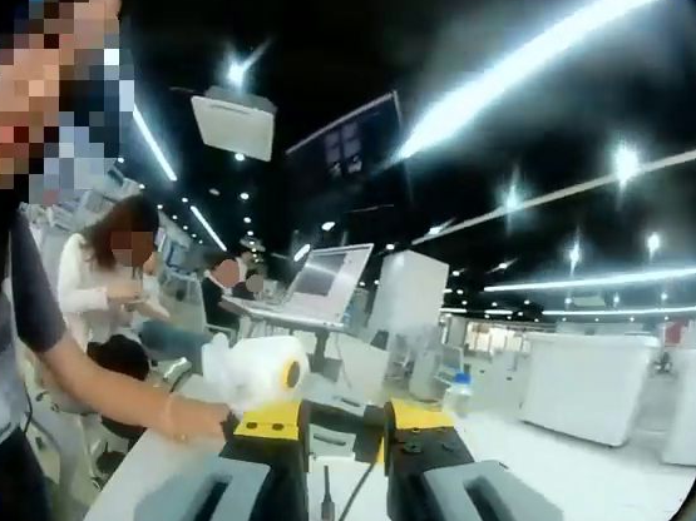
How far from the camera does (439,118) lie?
5.979 feet

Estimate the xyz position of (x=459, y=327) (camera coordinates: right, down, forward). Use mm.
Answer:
(2180, 1299, 4751)

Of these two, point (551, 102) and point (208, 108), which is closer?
point (551, 102)

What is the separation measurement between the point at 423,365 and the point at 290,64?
13.355 ft

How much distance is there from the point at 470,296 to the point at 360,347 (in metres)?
3.95

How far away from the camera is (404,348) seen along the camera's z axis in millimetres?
4213

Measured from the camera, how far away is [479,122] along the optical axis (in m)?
2.13

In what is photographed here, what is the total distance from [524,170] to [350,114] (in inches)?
104.40

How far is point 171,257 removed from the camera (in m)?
5.04

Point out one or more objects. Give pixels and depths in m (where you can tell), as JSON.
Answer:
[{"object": "laptop", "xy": [331, 278], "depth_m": 0.811}, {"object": "seated person", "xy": [112, 284]}]

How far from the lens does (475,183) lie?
300.5 cm

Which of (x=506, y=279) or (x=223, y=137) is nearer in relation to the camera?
(x=223, y=137)

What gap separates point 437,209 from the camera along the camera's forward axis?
3860 millimetres

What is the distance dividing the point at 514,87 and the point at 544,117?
1.404 feet

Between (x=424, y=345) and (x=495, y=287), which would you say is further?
(x=495, y=287)

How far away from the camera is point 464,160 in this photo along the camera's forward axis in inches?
107.48

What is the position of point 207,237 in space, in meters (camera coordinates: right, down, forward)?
(-3.222, -0.560, 5.483)

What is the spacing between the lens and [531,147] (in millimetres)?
2079
